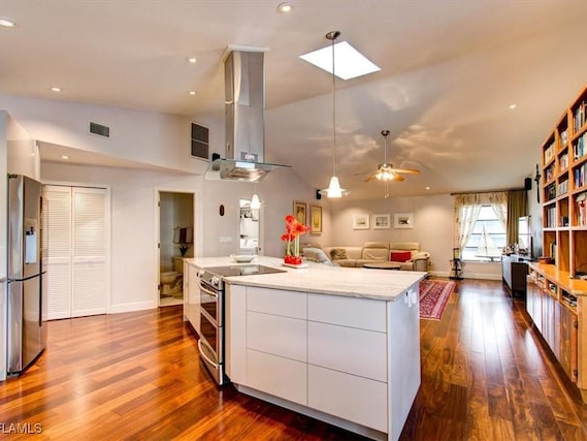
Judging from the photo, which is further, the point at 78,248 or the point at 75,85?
the point at 78,248

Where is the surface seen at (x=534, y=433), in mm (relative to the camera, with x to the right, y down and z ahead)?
(1492, 1312, 1968)

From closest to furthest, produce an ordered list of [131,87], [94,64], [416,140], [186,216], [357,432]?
[357,432] < [94,64] < [131,87] < [416,140] < [186,216]

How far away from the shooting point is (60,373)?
293 cm

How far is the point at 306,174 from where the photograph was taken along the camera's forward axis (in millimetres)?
8205

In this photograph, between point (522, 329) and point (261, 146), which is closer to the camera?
point (261, 146)

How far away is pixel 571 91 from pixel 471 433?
4338 mm

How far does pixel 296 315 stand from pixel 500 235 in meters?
7.90

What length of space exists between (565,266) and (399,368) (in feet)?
8.97

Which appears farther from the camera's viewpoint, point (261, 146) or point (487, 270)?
point (487, 270)

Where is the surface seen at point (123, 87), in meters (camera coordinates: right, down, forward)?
(-1.85, -1.45, 3.59)

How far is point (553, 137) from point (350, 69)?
2662 mm

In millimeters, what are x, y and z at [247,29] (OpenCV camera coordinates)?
(-355, -1470, 2507)

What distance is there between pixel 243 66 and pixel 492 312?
4.83 meters

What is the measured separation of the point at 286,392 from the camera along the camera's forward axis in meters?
2.20

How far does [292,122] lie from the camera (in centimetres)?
576

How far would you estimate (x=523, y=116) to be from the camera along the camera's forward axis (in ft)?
15.5

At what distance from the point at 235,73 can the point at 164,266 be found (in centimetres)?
526

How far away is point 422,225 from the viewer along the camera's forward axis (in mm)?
8968

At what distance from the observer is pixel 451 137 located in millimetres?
5609

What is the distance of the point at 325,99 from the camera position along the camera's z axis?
486 cm

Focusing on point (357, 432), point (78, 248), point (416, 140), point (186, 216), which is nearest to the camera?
point (357, 432)

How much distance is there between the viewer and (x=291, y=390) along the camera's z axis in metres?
2.18
